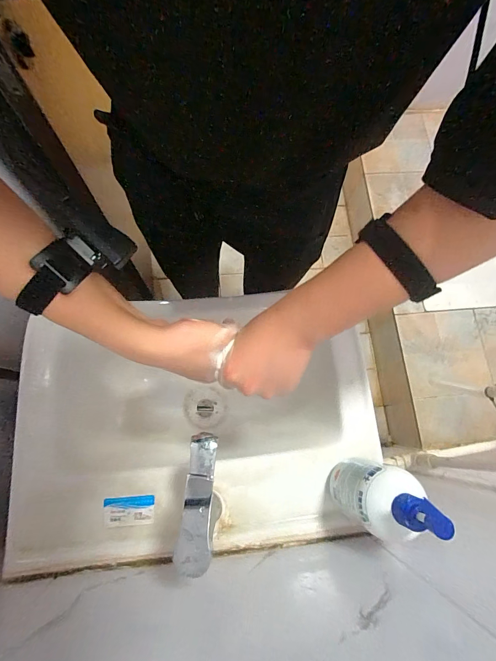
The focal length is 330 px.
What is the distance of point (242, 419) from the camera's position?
0.557m

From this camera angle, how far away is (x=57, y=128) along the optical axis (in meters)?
0.575

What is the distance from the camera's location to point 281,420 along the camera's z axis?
530 millimetres

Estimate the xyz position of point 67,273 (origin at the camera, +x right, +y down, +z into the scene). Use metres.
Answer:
(-0.147, -0.046, 0.265)

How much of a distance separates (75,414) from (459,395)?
1149mm

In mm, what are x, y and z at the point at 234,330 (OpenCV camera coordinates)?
(-15, 0, 354)

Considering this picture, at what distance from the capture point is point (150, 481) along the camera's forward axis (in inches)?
16.91

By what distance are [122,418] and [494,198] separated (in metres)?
0.534

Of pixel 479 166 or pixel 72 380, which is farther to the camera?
pixel 72 380

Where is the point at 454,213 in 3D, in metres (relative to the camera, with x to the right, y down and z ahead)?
(0.147, -0.083, 0.237)

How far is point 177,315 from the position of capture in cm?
50.7

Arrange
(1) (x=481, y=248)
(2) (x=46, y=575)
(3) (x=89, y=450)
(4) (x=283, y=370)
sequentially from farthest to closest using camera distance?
(3) (x=89, y=450), (2) (x=46, y=575), (4) (x=283, y=370), (1) (x=481, y=248)

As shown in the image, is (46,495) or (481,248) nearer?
(481,248)

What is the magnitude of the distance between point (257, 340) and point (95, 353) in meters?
0.313

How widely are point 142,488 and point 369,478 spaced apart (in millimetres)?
287

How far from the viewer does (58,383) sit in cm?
46.2

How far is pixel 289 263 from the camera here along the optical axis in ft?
2.370

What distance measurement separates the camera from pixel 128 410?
52.9 cm

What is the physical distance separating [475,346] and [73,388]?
1.230 meters

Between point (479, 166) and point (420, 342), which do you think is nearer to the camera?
point (479, 166)

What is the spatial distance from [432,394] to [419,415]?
0.091m

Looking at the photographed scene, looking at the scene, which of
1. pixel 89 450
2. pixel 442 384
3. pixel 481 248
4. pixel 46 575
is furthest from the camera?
pixel 442 384

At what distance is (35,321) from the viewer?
47.5 centimetres
